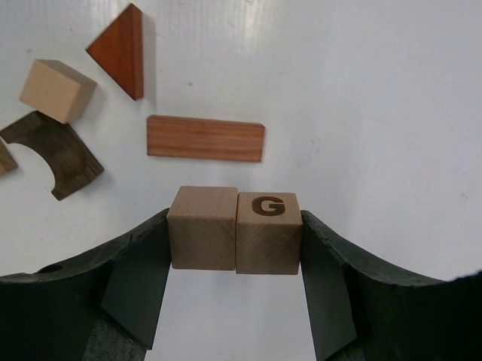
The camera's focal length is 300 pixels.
- A speaker who always confuses left and right asks for 'the right one' of the tan cube at [57, 90] and the pale lettered wooden cube at [268, 221] in this picture. Which do they actually want, the tan cube at [57, 90] or the pale lettered wooden cube at [268, 221]?
= the tan cube
- First claim: the tan cube at [57, 90] is not nearer the camera than the pale lettered wooden cube at [268, 221]. Second claim: the pale lettered wooden cube at [268, 221] is not nearer the camera than the tan cube at [57, 90]. Which is accurate, the first claim or the second claim?
= the first claim
- To move the view from the tan cube at [57, 90] over to the pale lettered wooden cube at [268, 221], should the camera pan left or right?
= right
- Suppose a depth sensor read the tan cube at [57, 90] as exactly as far away as the pale lettered wooden cube at [268, 221], and the reading for the pale lettered wooden cube at [268, 221] was accurate. Was the reading for the tan cube at [57, 90] too low or too high?
= too low
